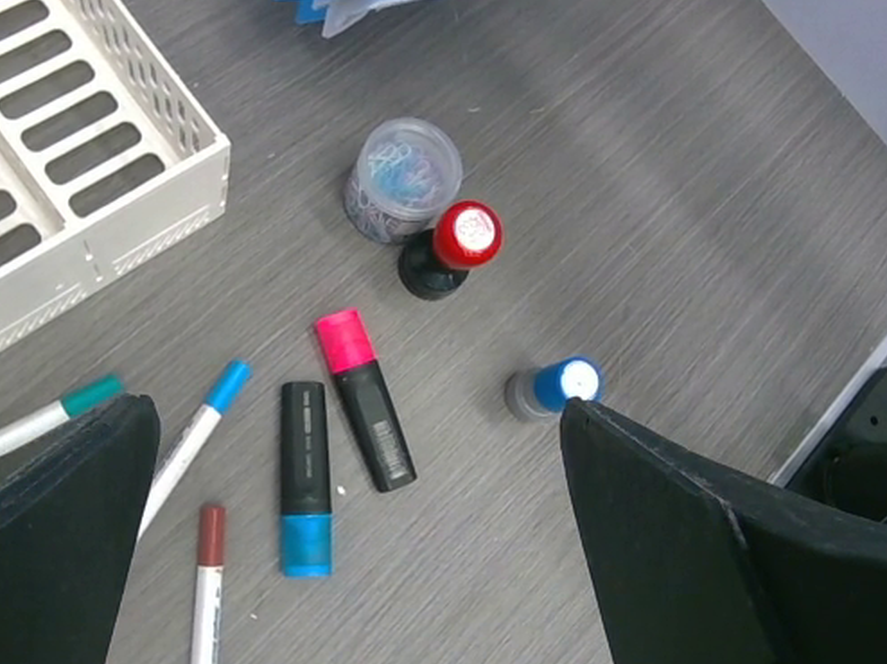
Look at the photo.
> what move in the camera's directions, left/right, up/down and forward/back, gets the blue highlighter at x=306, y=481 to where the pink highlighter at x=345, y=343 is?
right by 2.1 centimetres, then up by 7.4 centimetres, then forward by 2.1 centimetres
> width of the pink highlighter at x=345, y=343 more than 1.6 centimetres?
yep
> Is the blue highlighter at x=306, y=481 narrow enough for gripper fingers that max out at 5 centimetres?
yep
